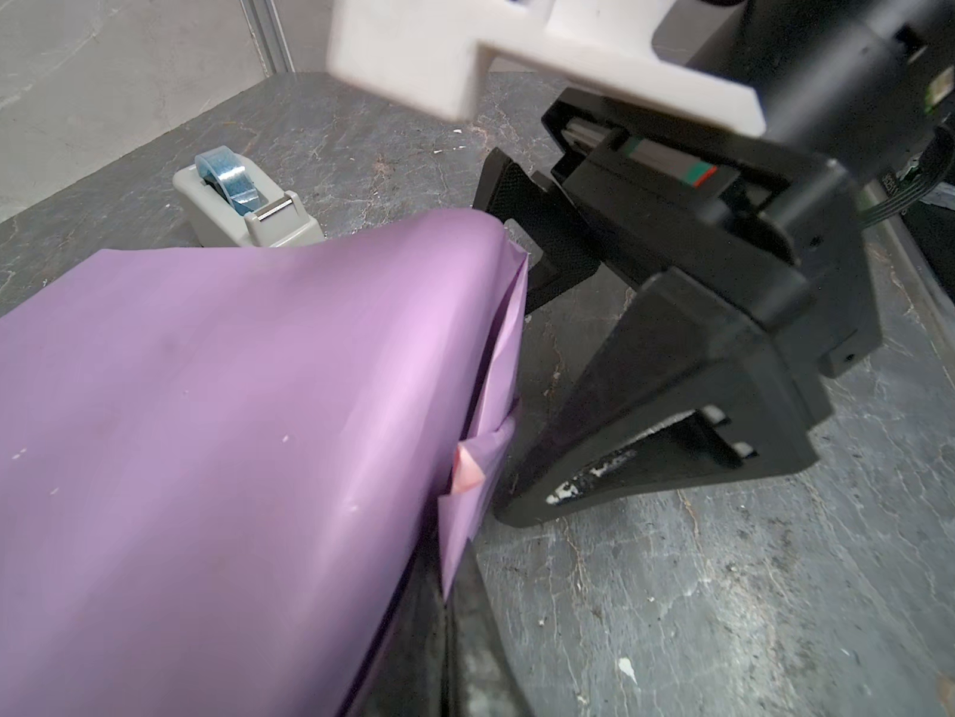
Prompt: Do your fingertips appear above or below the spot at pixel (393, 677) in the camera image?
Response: In the camera image, the fingertips are above the spot at pixel (393, 677).

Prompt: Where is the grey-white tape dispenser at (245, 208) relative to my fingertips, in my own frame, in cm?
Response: Estimate: 13.6 cm left, 3.9 cm up and 22.8 cm forward.

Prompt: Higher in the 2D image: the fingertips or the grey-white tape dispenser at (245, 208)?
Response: In the 2D image, the grey-white tape dispenser at (245, 208) appears higher than the fingertips.

